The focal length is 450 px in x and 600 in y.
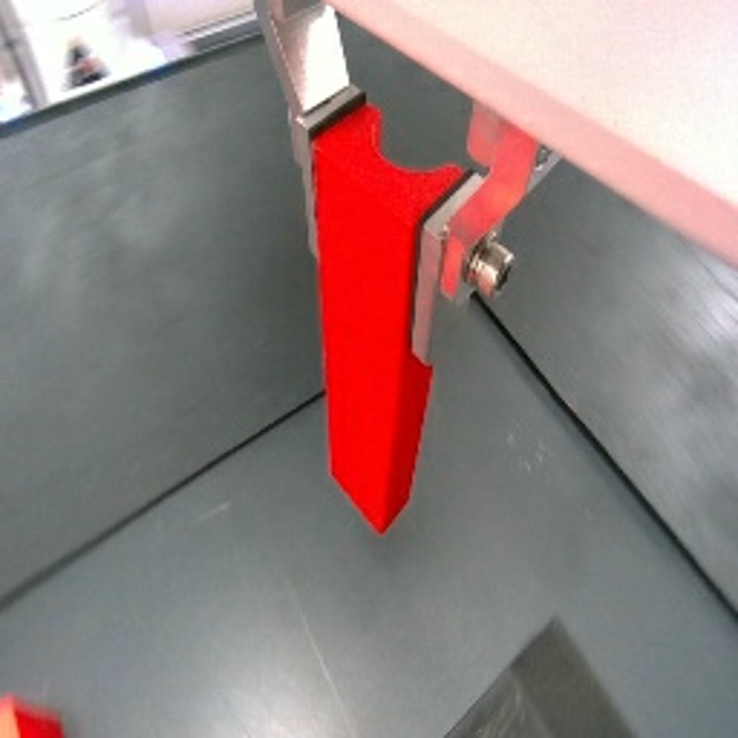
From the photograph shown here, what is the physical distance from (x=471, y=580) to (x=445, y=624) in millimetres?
31

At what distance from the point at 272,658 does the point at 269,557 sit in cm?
5.2

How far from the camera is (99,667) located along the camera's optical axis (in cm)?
29.2

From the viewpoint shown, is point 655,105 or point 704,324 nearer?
point 655,105

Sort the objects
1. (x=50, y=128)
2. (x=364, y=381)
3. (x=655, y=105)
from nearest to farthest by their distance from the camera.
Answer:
1. (x=655, y=105)
2. (x=364, y=381)
3. (x=50, y=128)

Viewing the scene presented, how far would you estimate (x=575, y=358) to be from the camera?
0.38 meters

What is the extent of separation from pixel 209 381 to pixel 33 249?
5.11 inches

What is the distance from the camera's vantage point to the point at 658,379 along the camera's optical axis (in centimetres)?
34.1

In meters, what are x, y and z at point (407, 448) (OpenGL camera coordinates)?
(0.020, -0.025, -0.192)

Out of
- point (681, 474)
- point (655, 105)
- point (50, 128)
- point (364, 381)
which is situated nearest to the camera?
point (655, 105)

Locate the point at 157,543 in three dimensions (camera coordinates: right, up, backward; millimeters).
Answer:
(-150, -96, -329)

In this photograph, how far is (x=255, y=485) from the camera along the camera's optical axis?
0.35 metres

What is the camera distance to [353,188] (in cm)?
12.5

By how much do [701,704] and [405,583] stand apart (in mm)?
196

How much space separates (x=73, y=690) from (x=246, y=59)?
0.35 metres

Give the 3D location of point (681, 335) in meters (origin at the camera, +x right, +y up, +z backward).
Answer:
(0.242, 0.019, -0.335)

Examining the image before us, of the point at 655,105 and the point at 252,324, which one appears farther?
the point at 252,324

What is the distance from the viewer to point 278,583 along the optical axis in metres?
0.32

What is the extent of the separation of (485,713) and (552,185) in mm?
326

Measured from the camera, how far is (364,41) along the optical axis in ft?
1.20

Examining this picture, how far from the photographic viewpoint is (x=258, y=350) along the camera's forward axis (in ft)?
1.17

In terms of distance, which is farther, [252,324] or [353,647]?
[252,324]

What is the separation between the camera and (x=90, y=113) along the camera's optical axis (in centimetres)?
29.8
